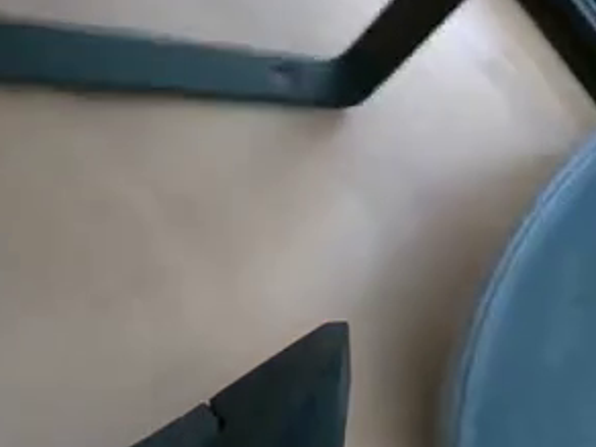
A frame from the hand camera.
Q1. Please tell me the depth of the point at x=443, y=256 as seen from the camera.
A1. about 17.6 cm

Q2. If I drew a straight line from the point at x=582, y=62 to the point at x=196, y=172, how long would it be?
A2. about 20.6 cm

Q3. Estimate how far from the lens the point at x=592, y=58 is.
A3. about 27.5 cm

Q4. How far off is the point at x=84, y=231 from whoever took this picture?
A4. about 12.5 cm

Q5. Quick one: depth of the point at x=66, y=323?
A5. about 11.6 cm

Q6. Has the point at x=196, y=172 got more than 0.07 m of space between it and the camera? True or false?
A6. true

